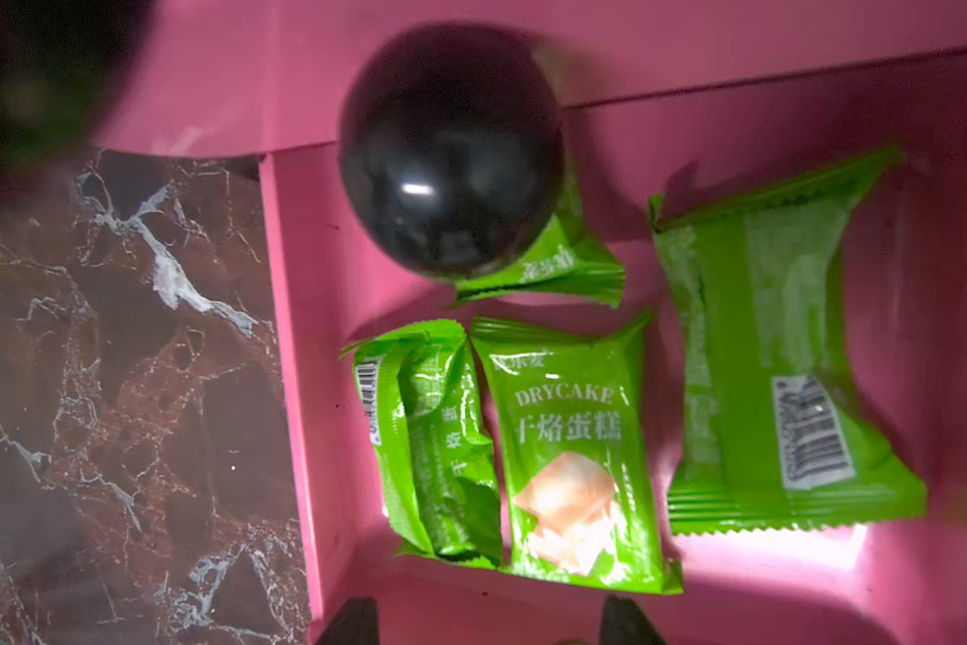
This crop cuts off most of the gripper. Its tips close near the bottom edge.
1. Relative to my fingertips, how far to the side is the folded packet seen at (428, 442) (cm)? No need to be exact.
Best guess: 2cm left.
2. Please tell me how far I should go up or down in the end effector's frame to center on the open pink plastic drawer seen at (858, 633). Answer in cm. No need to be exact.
Shift 3cm down.
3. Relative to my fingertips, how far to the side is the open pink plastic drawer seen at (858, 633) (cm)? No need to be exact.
Best guess: 10cm right.
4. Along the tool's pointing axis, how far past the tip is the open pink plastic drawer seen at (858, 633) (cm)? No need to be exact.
I'd say 2cm.
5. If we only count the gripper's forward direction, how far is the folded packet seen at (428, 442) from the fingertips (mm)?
Looks like 62mm.
